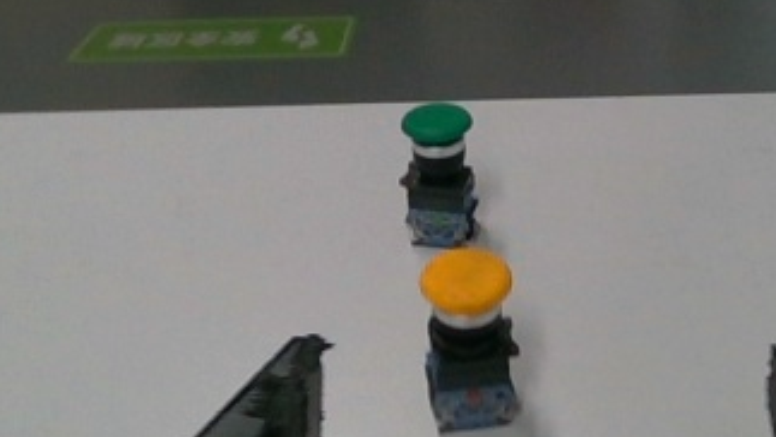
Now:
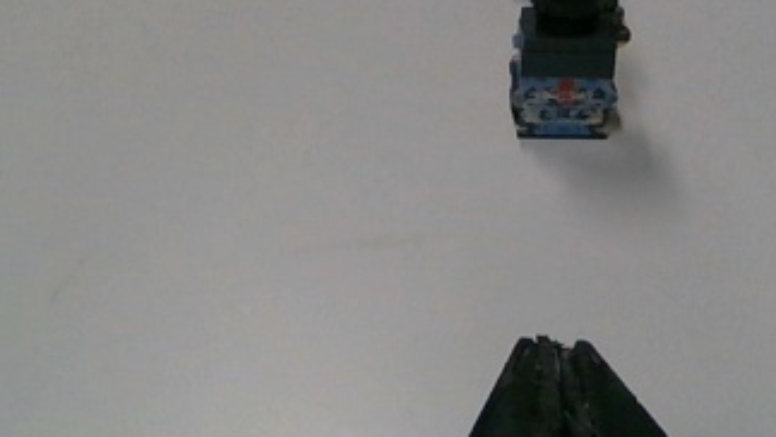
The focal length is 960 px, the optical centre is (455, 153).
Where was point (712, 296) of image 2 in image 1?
out of view
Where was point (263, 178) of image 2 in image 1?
out of view
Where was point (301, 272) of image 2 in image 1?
out of view
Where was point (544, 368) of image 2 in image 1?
on the gripper
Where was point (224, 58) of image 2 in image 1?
out of view
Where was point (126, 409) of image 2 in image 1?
out of view
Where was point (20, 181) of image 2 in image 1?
out of view
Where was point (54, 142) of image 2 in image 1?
out of view
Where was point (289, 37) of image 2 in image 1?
out of view
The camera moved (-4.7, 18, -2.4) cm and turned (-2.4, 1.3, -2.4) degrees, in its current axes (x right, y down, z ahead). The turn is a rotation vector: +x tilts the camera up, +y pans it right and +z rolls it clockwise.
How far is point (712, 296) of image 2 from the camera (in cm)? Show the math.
Same point in image 1: out of view, so can't triangulate
Estimated depth ≈ 27.4 cm
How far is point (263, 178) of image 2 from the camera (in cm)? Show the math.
Same point in image 1: out of view, so can't triangulate
Estimated depth ≈ 32.1 cm
